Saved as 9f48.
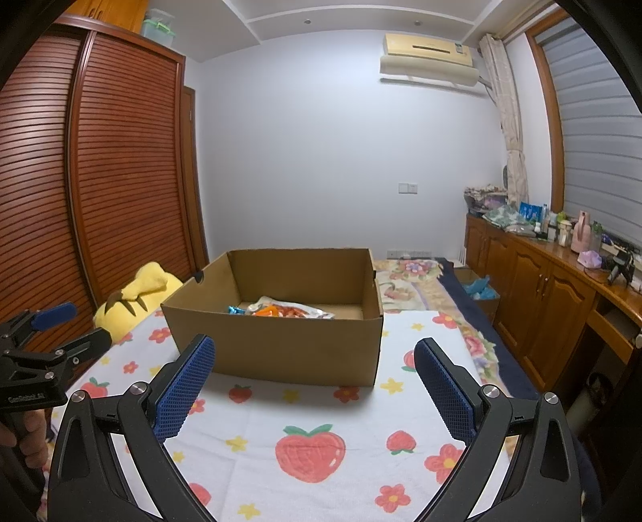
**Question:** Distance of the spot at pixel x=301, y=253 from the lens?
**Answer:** approx. 490 mm

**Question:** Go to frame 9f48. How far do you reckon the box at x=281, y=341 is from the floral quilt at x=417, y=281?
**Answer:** approx. 1116 mm

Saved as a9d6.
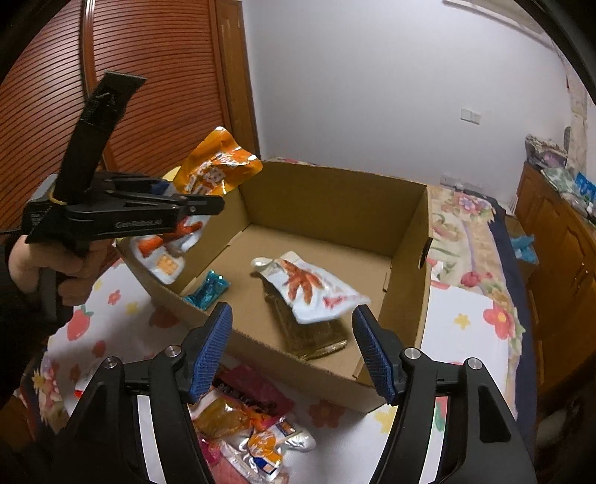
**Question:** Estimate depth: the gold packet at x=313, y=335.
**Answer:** approx. 227 mm

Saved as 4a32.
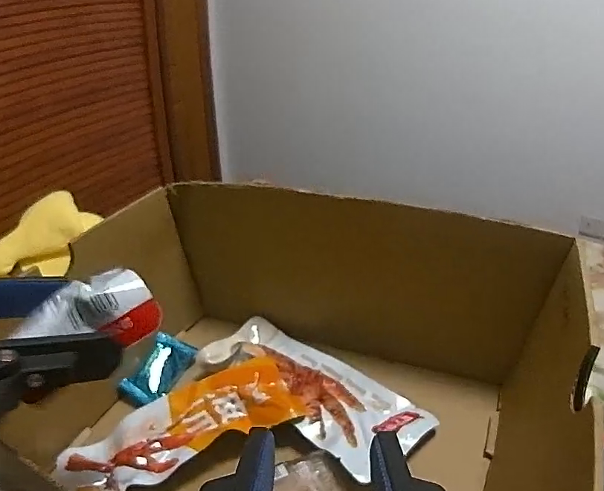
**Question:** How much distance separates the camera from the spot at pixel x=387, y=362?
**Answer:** approx. 329 mm

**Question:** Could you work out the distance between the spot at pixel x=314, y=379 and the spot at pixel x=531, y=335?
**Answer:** approx. 147 mm

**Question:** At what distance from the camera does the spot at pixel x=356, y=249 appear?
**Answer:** approx. 307 mm

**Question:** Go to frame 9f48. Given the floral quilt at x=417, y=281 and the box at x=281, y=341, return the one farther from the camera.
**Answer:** the floral quilt

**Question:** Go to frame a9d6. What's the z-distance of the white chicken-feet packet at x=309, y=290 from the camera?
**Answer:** approx. 241 mm

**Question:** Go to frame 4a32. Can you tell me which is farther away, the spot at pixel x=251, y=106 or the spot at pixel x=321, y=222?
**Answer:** the spot at pixel x=251, y=106

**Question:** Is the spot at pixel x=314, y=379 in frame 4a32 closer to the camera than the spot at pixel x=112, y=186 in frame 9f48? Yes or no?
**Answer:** yes

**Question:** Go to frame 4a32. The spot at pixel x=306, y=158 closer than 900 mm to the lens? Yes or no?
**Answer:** no

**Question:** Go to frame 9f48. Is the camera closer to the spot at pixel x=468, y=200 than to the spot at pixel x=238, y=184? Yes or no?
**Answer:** yes

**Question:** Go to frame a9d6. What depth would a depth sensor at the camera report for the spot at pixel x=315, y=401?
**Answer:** approx. 185 mm

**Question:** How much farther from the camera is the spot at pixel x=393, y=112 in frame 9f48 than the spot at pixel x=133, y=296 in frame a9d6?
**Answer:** 1415 mm

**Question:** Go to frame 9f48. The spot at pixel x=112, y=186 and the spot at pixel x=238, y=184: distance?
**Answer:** approx. 1486 mm

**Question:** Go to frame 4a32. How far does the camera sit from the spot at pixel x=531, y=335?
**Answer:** approx. 265 mm

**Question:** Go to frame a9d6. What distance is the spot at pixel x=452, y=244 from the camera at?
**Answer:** approx. 730 mm

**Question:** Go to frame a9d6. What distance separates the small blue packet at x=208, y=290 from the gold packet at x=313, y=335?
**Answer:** approx. 149 mm

